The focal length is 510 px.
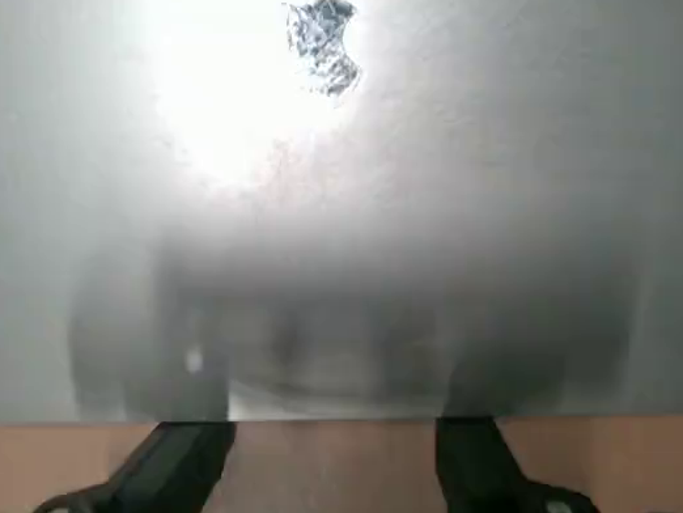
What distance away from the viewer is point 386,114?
4.82 inches

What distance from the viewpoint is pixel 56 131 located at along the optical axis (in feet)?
0.420

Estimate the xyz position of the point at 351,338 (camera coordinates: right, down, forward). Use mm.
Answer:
(3, 22, 137)

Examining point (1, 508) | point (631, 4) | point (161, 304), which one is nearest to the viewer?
point (631, 4)

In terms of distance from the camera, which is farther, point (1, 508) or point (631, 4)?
point (1, 508)

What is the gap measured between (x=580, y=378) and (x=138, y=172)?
130 mm

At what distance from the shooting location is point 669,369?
13.6cm

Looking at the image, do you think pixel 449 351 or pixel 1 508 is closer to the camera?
pixel 449 351

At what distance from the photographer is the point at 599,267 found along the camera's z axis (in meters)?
0.129

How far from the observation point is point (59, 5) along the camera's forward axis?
12.1 centimetres

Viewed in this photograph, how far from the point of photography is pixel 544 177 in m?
0.124

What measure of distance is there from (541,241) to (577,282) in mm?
15

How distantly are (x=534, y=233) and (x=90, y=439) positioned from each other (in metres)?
0.140

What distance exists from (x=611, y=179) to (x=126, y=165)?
122mm

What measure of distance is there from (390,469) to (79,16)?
145 millimetres

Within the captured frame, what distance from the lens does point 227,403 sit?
143mm

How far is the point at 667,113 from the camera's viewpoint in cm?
12.0

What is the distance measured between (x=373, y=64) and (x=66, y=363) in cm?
11.5

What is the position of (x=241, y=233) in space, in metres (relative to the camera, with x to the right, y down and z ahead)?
(-0.026, -0.006, 0.131)

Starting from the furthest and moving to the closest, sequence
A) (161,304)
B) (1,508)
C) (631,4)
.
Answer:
(1,508) → (161,304) → (631,4)

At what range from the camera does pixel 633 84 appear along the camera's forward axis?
4.66 inches

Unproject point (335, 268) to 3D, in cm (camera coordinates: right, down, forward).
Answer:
(-0.1, 0.3, 13.2)
